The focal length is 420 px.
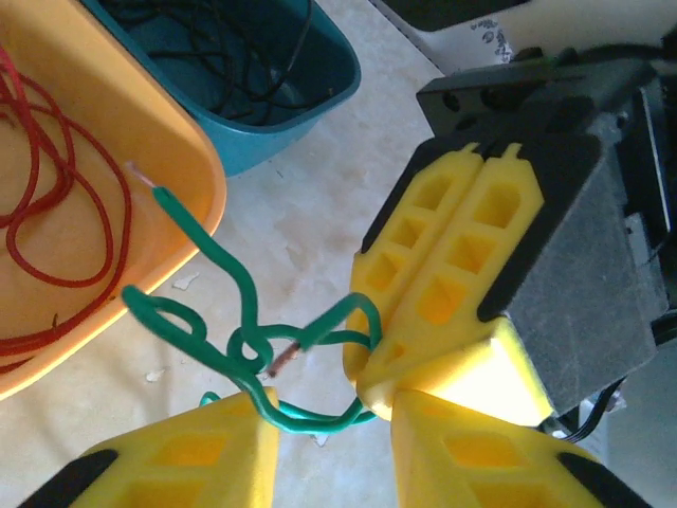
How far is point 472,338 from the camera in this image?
0.08 meters

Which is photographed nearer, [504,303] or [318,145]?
[504,303]

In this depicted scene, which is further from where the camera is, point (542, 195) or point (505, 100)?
point (505, 100)

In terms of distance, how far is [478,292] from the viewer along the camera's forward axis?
0.08 meters

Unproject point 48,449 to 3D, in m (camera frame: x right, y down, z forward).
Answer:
(-0.118, 0.080, 0.171)

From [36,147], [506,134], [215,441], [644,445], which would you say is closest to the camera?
[215,441]

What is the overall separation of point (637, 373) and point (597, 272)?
1.625 ft

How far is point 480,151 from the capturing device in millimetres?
99

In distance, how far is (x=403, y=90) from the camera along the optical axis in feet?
1.48

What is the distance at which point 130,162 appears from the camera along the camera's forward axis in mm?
217

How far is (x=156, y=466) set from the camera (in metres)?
0.06

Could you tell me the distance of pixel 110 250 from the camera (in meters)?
0.21

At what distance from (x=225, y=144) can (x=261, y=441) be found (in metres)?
0.18

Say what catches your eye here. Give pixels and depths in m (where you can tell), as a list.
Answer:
- teal tray (323, 90): 0.328 m
- dark cable (233, 42)

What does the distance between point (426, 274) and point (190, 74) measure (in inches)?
10.76

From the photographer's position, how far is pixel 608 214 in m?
0.08

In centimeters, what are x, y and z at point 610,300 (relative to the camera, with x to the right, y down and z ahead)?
(5.8, 0.9, 8.5)

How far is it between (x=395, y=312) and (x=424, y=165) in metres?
0.04
